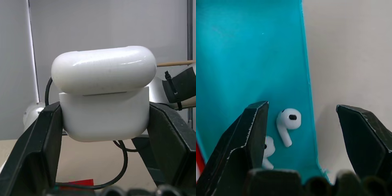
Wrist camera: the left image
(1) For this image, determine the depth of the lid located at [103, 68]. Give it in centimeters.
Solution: 7.2 centimeters.
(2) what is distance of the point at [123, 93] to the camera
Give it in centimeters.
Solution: 8.5 centimeters.
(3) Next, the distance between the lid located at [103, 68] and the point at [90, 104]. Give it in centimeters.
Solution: 2.3 centimeters.
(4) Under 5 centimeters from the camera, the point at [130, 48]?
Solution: No.
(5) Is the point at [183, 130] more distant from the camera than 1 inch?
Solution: Yes.
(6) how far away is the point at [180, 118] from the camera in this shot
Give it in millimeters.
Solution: 74 millimeters.
